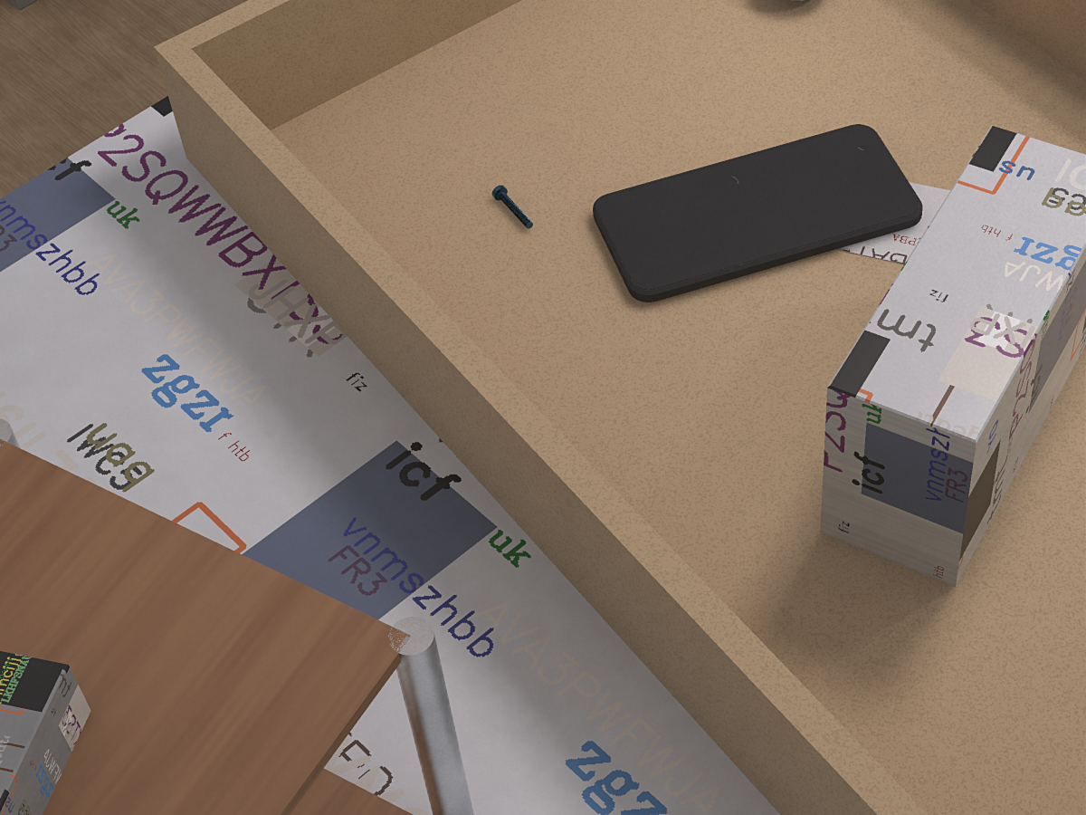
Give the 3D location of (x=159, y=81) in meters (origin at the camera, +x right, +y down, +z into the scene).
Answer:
(-0.420, -0.357, 2.181)

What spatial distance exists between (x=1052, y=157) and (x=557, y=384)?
0.241m

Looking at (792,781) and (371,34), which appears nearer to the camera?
(792,781)

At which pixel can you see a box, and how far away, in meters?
[960,360], 0.778 meters

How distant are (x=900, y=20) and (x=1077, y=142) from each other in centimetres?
12.6

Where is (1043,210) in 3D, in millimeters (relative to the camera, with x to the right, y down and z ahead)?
(208, -82, 826)

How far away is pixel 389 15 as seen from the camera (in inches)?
40.96

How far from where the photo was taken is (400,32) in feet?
3.452

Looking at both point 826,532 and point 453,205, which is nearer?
point 826,532

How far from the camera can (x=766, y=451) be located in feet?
2.889

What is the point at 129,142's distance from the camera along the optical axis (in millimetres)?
1047

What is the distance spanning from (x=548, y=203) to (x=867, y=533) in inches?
10.13

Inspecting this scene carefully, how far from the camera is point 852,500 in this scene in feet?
2.692

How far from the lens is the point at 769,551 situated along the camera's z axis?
84.6 centimetres

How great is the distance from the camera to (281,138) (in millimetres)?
1036

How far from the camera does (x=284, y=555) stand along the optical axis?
34.20 inches

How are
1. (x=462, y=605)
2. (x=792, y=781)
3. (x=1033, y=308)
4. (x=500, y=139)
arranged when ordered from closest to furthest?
1. (x=792, y=781)
2. (x=1033, y=308)
3. (x=462, y=605)
4. (x=500, y=139)

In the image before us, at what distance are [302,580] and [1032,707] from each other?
12.16 inches
